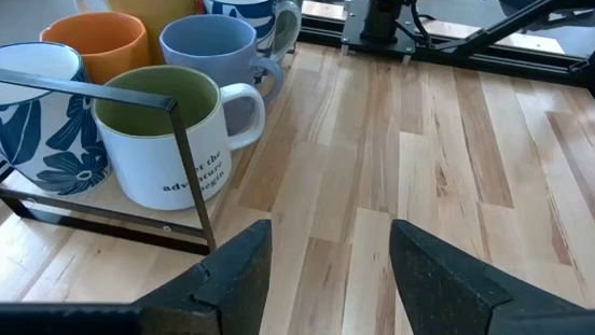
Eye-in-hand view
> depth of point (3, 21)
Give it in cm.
244.2cm
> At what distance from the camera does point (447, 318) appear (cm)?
7.2cm
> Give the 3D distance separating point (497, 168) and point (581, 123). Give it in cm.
19.9cm
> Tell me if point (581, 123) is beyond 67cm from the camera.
no
